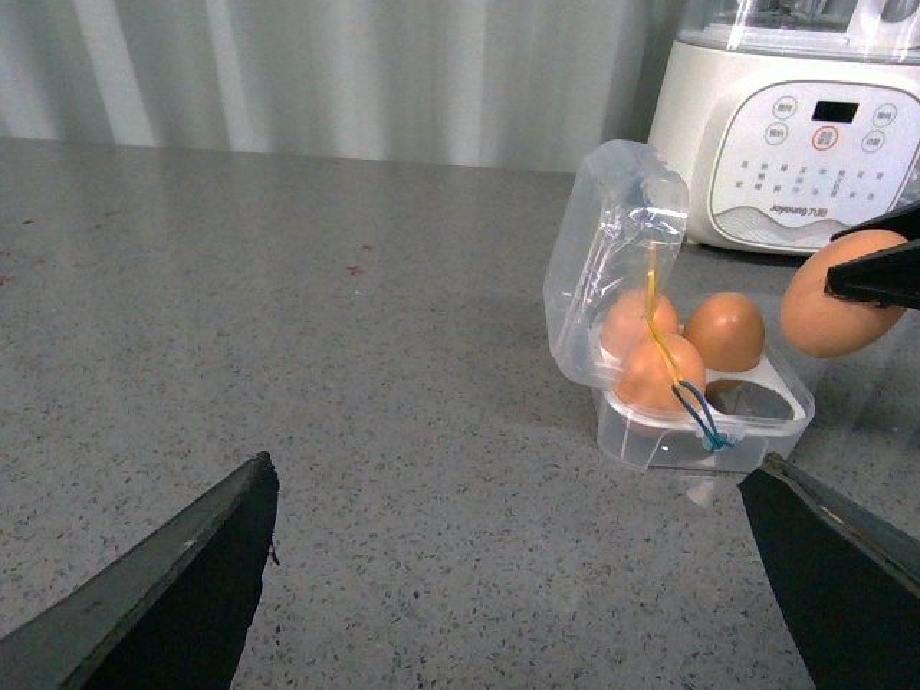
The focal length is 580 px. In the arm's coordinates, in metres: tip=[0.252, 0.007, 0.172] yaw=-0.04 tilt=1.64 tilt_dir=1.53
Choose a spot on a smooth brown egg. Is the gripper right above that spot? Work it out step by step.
Smooth brown egg: pixel (822, 324)
Spot straight below the gripper: below the picture
Offset right in the picture ≈ 0.149 m
Offset up in the picture ≈ 0.142 m
Picture right, in the arm's axes = (cos(yaw), sin(yaw)) = (cos(-0.04), sin(-0.04)) = (0.999, -0.040)
Picture up, in the arm's axes = (-sin(yaw), cos(yaw)) = (0.040, 0.999)
Move = offset right × picture right + offset up × picture up = 0.149 × (0.999, -0.040) + 0.142 × (0.040, 0.999) = (0.155, 0.136) m
New position = tip + move = (0.252, 0.007) + (0.155, 0.136) = (0.407, 0.143) m
Distance to move = √(0.155² + 0.136²) = 0.206 m
Lined up (within 0.02 m)? 0.206 ≥ 0.02, so no
